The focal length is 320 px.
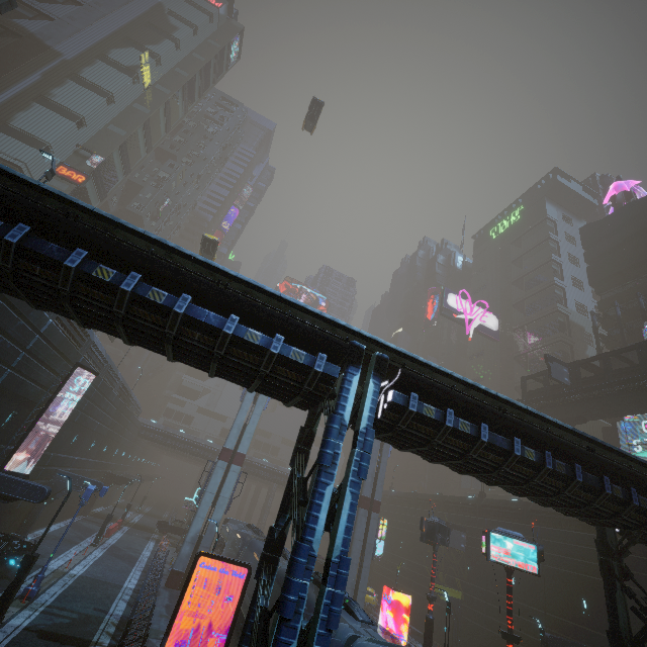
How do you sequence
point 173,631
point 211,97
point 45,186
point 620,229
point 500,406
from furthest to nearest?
point 211,97, point 620,229, point 173,631, point 500,406, point 45,186

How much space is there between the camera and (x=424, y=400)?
34.0 feet

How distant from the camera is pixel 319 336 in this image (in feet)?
30.7

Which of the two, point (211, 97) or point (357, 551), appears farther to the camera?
point (211, 97)

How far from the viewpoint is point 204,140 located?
236 feet

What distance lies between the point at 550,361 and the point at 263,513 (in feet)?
193

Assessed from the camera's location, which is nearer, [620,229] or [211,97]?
[620,229]

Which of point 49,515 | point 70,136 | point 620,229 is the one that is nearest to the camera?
point 49,515

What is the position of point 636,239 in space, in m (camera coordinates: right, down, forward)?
(42.65, -11.51, 44.09)

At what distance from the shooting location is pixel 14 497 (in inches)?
596

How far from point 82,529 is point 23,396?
24250 mm

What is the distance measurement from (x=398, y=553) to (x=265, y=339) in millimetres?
48114

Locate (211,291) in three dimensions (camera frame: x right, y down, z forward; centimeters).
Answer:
(-301, -86, 872)

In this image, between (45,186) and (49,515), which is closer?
(45,186)

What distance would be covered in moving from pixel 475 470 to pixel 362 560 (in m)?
23.6

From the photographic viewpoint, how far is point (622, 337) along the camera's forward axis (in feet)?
124

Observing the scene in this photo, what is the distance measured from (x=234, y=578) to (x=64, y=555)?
13211mm

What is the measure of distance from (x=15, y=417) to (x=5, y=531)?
11734 millimetres

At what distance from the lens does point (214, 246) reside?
31.9m

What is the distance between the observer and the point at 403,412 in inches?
384

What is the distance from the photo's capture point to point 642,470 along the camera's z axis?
12438 mm

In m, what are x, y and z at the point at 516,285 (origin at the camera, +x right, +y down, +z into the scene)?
(40.33, -7.94, 67.75)

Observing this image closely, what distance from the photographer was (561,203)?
71.4 metres
